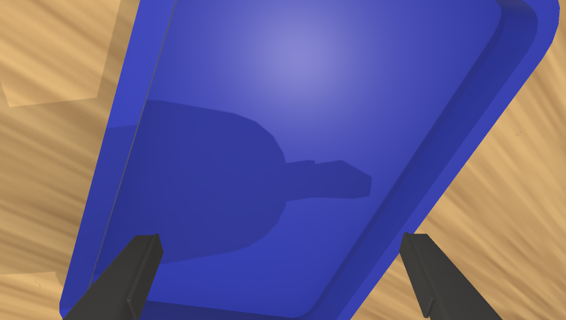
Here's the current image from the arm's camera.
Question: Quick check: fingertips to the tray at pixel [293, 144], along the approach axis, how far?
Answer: 2.2 centimeters.

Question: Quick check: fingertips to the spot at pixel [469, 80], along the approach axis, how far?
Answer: 3.6 centimeters.

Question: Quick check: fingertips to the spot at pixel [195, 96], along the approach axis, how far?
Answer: 1.7 centimeters.

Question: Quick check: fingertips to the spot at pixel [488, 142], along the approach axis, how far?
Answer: 4.1 centimeters.

